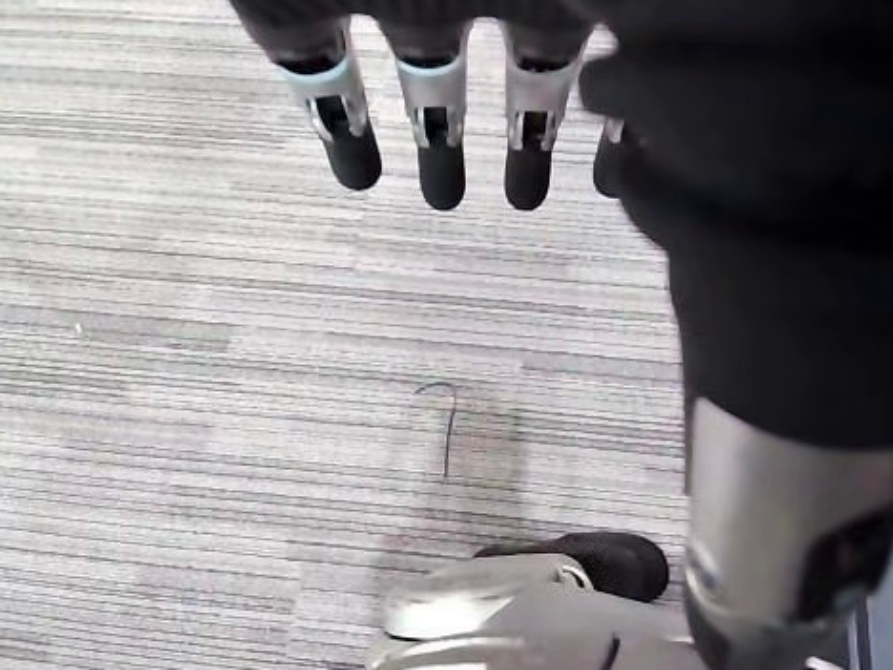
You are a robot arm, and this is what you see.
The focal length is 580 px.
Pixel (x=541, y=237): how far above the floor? Around 0 millimeters
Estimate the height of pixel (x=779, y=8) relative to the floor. Around 559 millimeters
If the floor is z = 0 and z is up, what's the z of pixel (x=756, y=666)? Around 496 millimeters
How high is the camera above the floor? Around 601 millimeters
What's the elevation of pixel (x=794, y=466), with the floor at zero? Around 527 millimeters
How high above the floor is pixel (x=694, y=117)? Around 549 millimeters
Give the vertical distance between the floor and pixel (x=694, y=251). Around 539 millimeters
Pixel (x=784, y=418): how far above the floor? Around 531 millimeters
